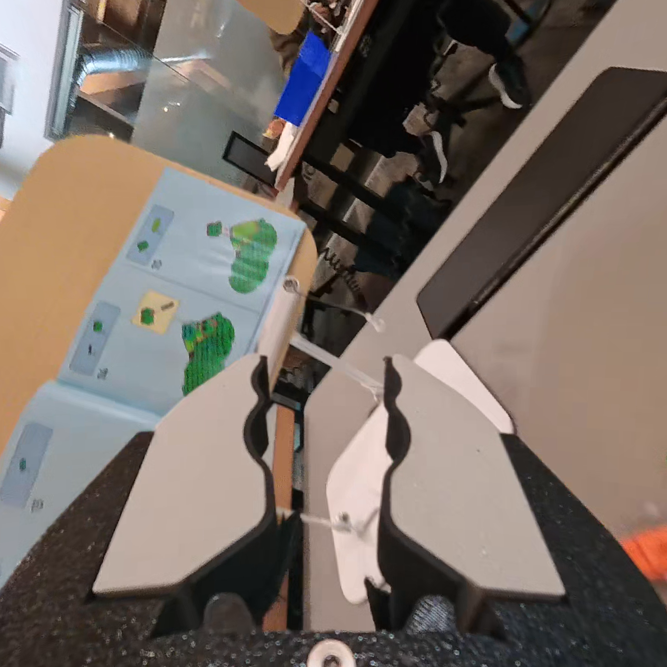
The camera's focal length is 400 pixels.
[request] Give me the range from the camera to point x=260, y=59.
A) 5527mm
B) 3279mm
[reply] B
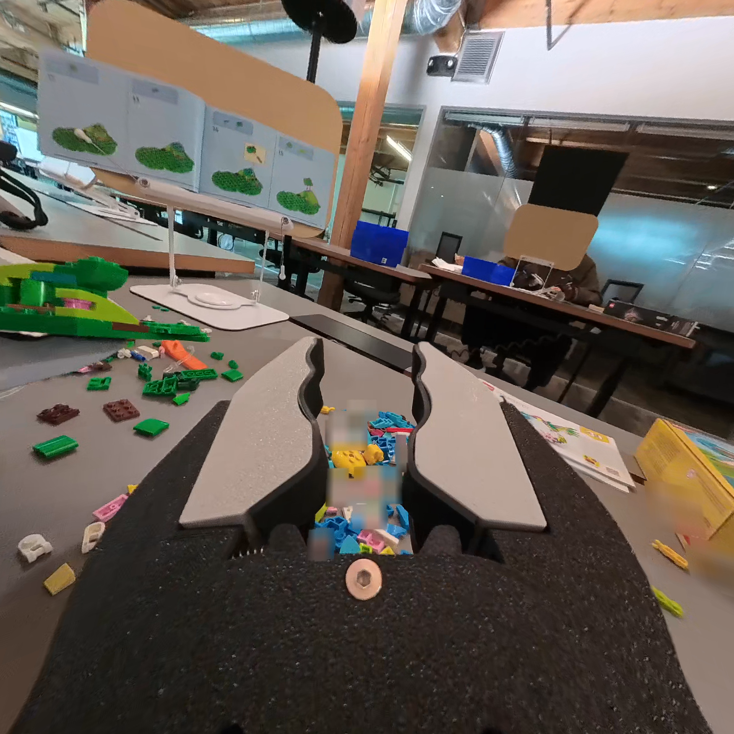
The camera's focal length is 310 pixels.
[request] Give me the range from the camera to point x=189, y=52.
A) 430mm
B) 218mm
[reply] A
